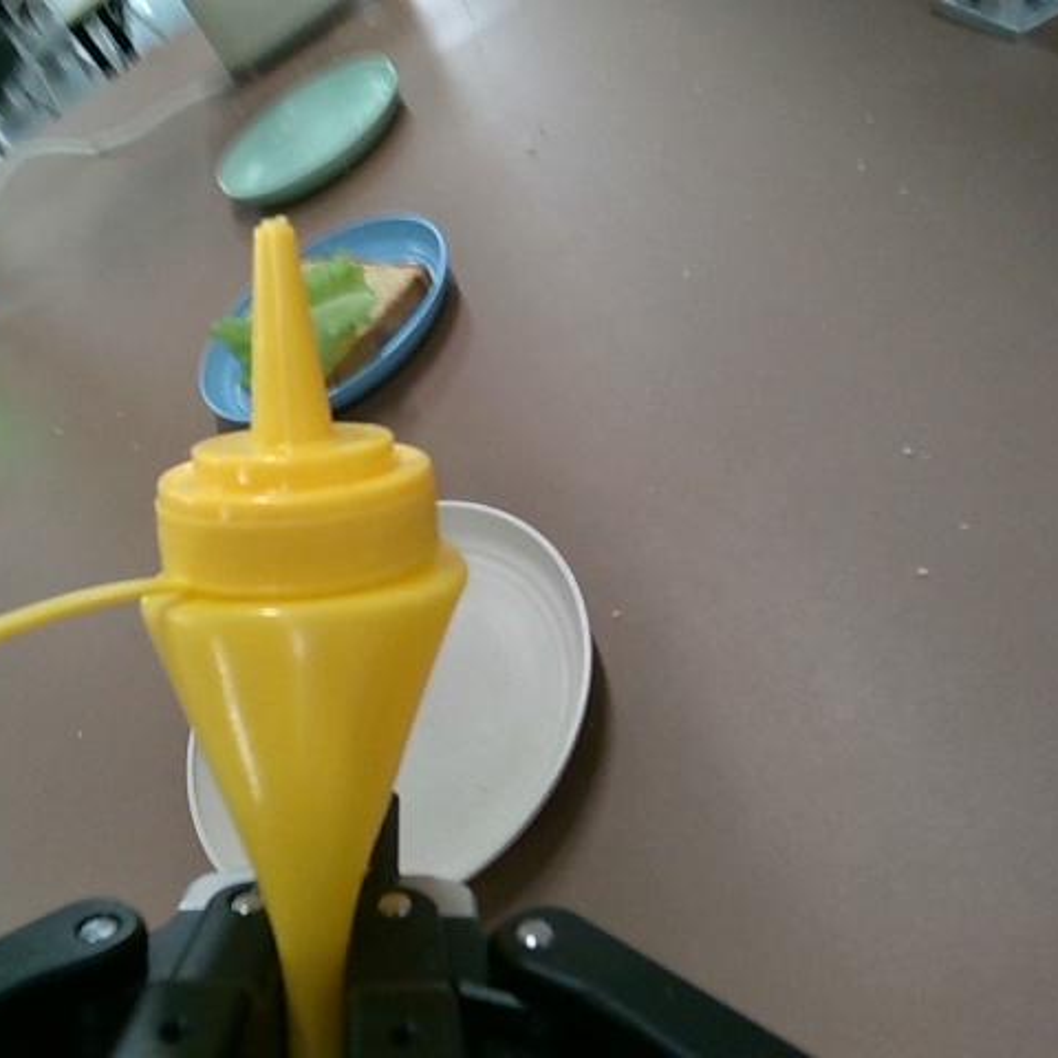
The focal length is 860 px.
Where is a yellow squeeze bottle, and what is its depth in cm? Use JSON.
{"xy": [307, 560], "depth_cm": 9.0}
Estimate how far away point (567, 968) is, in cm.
10.2
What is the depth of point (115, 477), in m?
0.64
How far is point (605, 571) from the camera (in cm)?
37.6
